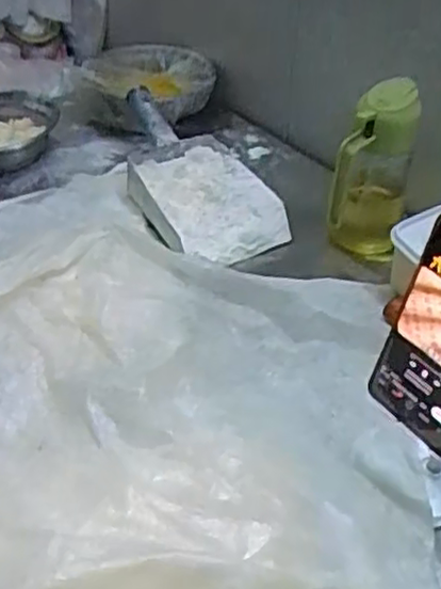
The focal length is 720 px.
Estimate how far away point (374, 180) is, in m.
0.735
